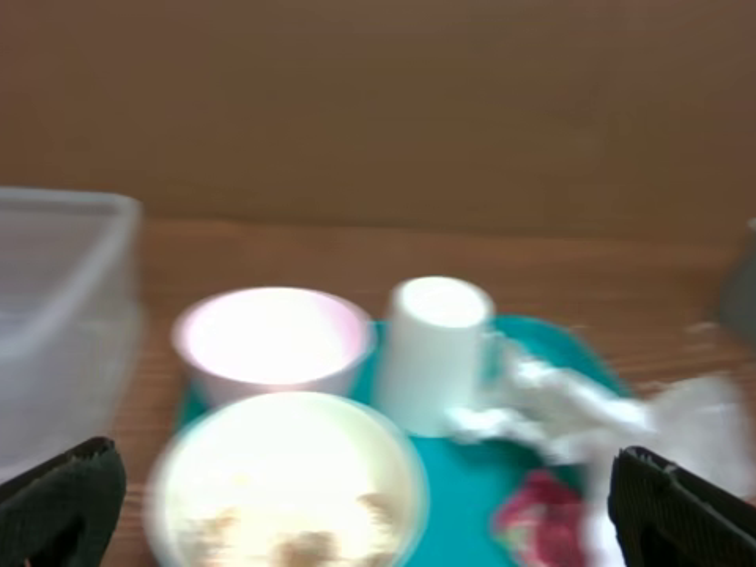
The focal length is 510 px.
Tell me how to nudge the arm so it's aiming right at the teal tray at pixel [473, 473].
=> Just 63 mm right and 165 mm down.
